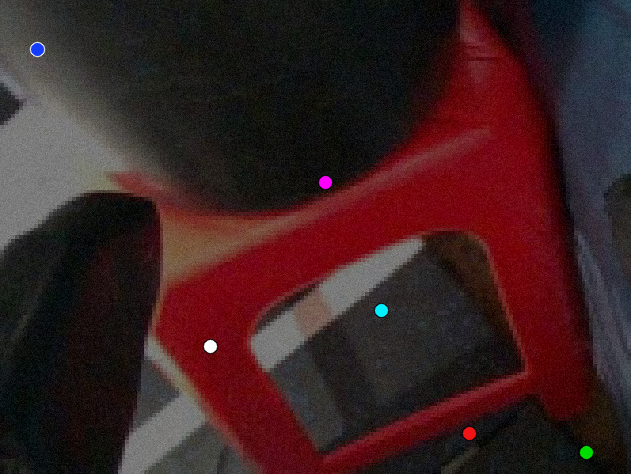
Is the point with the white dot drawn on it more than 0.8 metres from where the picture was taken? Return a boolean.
False

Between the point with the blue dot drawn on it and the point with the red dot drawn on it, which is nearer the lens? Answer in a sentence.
Comparing how far the point with the red dot drawn on it and the point with the blue dot drawn on it are from the camera, the nearer is the point with the blue dot drawn on it.

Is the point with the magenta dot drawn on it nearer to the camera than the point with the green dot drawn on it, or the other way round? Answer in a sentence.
Of the point with the green dot drawn on it and the point with the magenta dot drawn on it, the camera is closer to the point with the magenta dot drawn on it.

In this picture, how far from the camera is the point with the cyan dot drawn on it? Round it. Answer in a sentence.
The estimated depth of the point with the cyan dot drawn on it from the camera is 0.76 metres.

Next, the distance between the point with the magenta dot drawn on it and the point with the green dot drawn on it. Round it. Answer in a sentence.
From the point with the magenta dot drawn on it to the point with the green dot drawn on it it is 0.43 metres.

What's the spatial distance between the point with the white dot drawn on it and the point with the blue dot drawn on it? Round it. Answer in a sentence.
The real-world distance between the point with the white dot drawn on it and the point with the blue dot drawn on it is approximately 0.21 metres.

